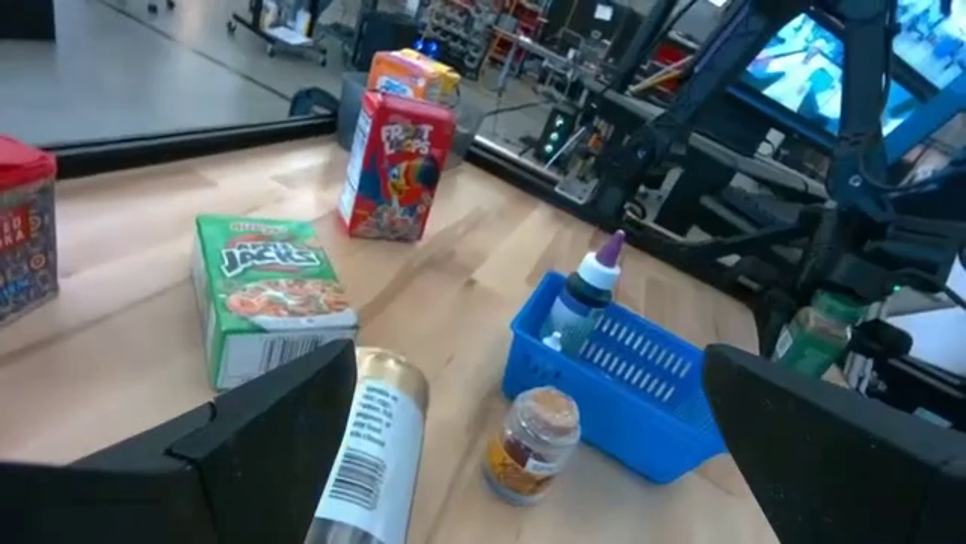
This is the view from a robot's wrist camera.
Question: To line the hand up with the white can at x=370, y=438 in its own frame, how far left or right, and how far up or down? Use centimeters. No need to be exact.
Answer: The in-plane displacement from the gripper axis to the white can at x=370, y=438 amounts to 6 centimeters left and 9 centimeters down.

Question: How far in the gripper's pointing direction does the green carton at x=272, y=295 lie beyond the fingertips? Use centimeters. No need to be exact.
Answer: The green carton at x=272, y=295: 19 centimeters.

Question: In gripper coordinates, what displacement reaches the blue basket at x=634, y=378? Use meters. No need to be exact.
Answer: In the end effector's own frame, reaching the blue basket at x=634, y=378 takes a move of 0.13 meters right, 0.19 meters down and 0.30 meters forward.

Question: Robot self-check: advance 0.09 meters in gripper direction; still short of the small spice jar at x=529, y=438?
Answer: Yes

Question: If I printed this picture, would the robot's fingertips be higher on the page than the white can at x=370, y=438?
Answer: Yes.

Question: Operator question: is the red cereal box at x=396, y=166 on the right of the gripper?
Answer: No

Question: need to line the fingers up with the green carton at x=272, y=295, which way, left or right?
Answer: From what I can see, left.

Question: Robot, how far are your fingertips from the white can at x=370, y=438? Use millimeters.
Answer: Something like 143 millimeters.

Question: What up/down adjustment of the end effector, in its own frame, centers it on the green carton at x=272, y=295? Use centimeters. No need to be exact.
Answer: In the gripper frame, the vertical correction needed to align with the green carton at x=272, y=295 is 6 centimeters down.

